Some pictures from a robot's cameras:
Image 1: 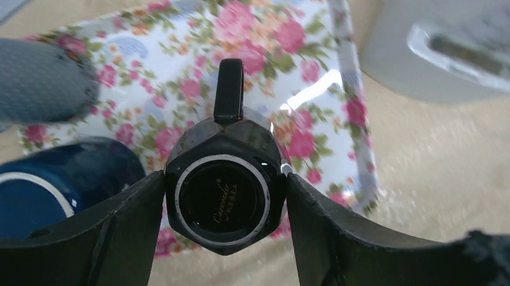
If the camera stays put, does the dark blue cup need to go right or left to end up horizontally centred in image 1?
right
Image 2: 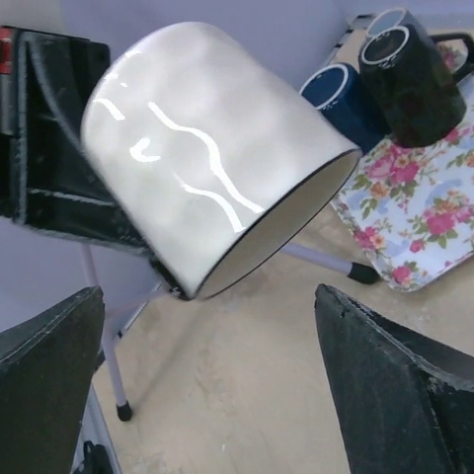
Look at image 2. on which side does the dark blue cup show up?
right
